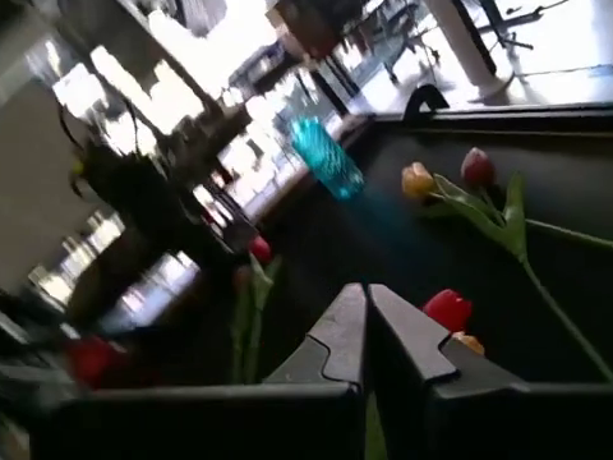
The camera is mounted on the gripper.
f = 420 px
Work out how much farther pixel (303, 56) lies from the camera than pixel (499, 344) does. Use a full sentence.
=> Along the optical axis, pixel (303, 56) is offset behind pixel (499, 344) by 80.6in.
does the camera sit more than 55in from pixel (432, 36)
=> Yes
Say the depth of pixel (355, 276). Use a full sentence.
=> Pixel (355, 276) sits 18.3in from the camera.
Could you estimate how far pixel (516, 113) is from the camera? Use a full sentence.
=> Along the camera's viewing axis, pixel (516, 113) is 17.6in out.
What's the depth of pixel (545, 90) in this frame? Use a full sentence.
=> Pixel (545, 90) is at a depth of 79.7in.
How far is pixel (501, 130) from where the picture was taken? Use a full sentence.
=> In camera coordinates, pixel (501, 130) has a depth of 18.6in.
Can you estimate how far pixel (545, 90) is from pixel (516, 113)? Use a full sentence.
=> Pixel (516, 113) and pixel (545, 90) are 76.8in apart.
